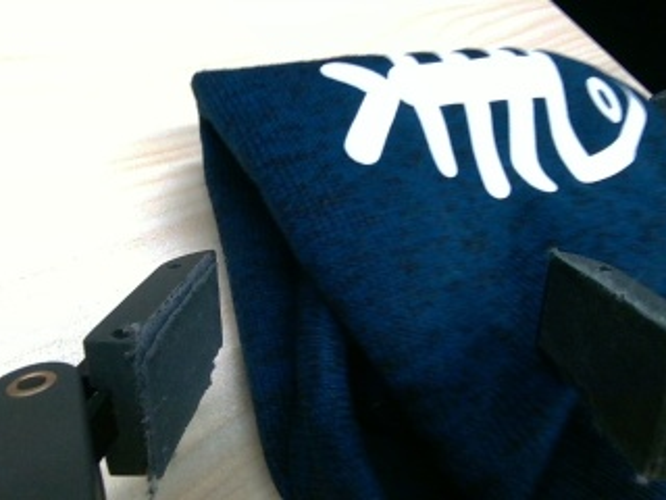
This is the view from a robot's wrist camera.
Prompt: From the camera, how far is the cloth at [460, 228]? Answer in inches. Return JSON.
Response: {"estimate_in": 4.7}

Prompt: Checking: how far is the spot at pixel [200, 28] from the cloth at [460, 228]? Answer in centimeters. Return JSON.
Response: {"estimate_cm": 14.3}

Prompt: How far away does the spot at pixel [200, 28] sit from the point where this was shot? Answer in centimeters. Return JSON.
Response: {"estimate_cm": 18.9}

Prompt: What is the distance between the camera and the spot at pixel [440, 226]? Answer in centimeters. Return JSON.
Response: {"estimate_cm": 11.2}

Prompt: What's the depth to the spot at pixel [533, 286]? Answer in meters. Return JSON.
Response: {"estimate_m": 0.106}

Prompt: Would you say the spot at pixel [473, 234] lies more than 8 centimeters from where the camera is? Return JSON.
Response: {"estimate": true}

